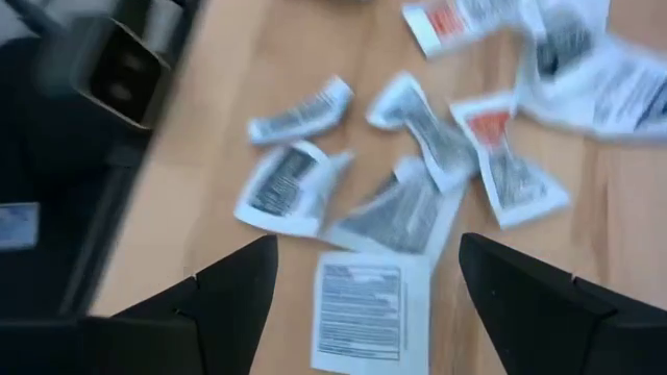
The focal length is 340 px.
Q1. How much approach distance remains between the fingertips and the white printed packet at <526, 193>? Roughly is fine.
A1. 0.04 m

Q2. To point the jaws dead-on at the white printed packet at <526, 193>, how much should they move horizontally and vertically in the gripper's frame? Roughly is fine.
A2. right: 0.07 m, then up: 0.00 m

